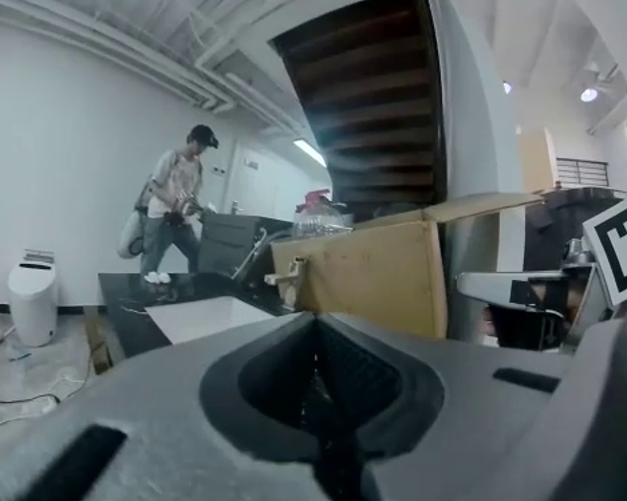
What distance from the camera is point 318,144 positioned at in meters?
2.133

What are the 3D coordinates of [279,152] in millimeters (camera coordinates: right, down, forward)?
(-663, -1873, 3519)

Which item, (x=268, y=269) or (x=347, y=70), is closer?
(x=268, y=269)

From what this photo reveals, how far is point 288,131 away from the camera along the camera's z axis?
2.769 m

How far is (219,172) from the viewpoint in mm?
2547

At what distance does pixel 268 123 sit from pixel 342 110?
5.319 feet

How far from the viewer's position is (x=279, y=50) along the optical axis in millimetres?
1255

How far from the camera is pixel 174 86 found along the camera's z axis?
153.9 cm

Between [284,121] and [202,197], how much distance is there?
158.7 cm

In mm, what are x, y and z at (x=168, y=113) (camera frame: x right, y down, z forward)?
(-1732, -1535, 1698)

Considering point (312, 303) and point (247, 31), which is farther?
point (247, 31)

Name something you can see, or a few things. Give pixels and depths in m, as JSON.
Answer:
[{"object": "sink", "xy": [212, 315], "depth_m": 0.518}, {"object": "cap", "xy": [204, 135], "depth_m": 1.241}, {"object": "big cardboard box", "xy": [379, 273], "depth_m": 0.514}]

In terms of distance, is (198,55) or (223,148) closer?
(198,55)

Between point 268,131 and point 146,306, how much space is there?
319.2 cm

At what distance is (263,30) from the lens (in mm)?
1000

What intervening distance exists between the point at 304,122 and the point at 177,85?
1.850m

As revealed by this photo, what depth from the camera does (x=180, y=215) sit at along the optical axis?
1.263 m

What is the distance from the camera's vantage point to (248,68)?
5.452 ft
